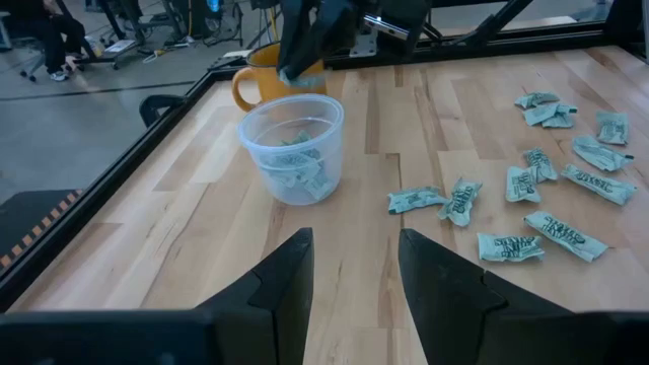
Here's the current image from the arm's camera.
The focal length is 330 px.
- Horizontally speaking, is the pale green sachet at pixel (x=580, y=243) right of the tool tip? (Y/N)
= Y
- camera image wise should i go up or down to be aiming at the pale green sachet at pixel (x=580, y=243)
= down
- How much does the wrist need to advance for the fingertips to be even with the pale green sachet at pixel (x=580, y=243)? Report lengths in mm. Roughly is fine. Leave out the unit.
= 134
